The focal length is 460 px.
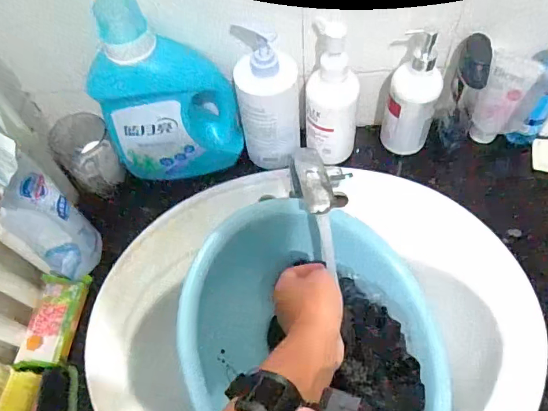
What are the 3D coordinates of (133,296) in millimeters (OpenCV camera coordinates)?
(-178, 115, 583)

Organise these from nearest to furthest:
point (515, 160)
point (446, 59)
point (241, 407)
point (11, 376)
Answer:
point (241, 407), point (11, 376), point (446, 59), point (515, 160)

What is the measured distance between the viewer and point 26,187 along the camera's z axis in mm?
508

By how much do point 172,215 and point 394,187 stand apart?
1.032ft

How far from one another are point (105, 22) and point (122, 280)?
310 millimetres

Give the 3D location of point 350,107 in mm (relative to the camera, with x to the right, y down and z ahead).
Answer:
(102, -132, 609)

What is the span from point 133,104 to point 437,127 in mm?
437

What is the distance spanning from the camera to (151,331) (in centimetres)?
56.7

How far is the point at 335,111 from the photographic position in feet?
1.974

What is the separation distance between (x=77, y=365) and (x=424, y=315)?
1.402 feet

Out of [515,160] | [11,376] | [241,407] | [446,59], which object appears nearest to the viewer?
[241,407]

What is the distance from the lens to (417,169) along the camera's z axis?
2.360ft

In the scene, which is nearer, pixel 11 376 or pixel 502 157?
pixel 11 376

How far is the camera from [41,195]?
1.708ft

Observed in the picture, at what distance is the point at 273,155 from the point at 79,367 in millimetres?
365

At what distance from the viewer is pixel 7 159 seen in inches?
17.22

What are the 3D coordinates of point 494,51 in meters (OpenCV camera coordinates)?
(0.291, -0.204, 0.595)

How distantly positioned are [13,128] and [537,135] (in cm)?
72.0

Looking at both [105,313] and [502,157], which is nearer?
[105,313]

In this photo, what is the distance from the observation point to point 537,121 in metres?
0.644

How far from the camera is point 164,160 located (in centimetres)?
64.7

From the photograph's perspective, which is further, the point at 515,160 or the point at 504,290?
the point at 515,160

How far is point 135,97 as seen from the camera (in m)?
0.583
